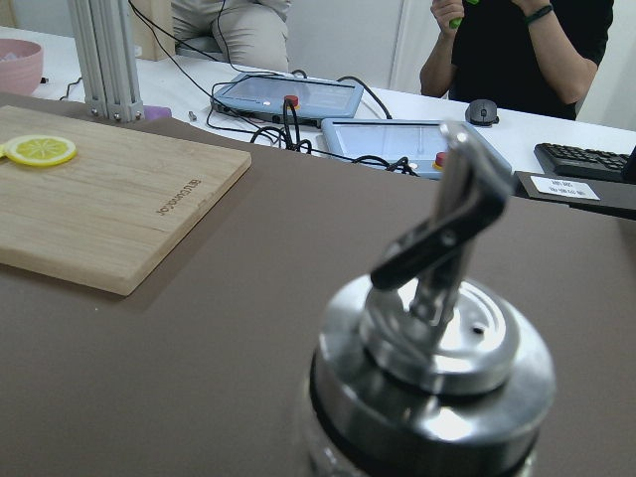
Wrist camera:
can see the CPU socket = no
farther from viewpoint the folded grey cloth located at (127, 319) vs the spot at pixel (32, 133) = no folded grey cloth in view
